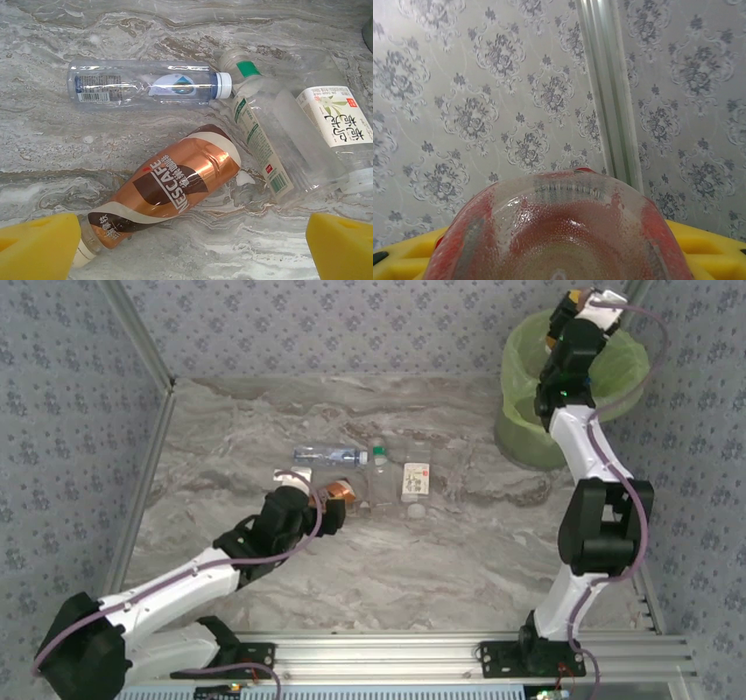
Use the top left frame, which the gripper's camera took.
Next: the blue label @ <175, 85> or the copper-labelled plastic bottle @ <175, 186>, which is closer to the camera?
copper-labelled plastic bottle

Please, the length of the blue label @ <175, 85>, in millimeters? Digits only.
47

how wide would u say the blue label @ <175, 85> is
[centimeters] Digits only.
2.2

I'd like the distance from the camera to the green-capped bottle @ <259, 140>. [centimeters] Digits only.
23.3

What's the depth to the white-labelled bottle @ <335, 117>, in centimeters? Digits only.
25.7

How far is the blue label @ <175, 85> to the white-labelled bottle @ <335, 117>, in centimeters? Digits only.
18.5

